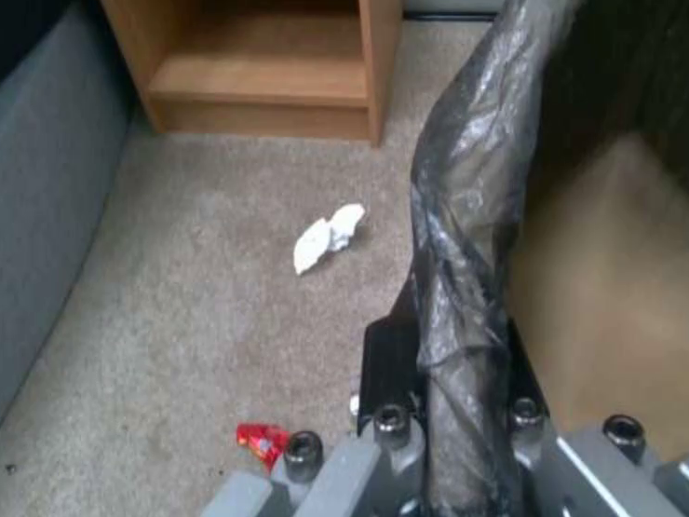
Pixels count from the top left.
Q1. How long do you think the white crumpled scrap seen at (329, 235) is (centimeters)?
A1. 11.3 cm.

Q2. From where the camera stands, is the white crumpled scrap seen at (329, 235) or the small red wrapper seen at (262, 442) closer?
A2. The small red wrapper.

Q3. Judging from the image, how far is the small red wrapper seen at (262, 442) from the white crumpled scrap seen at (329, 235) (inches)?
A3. 9.5 in.

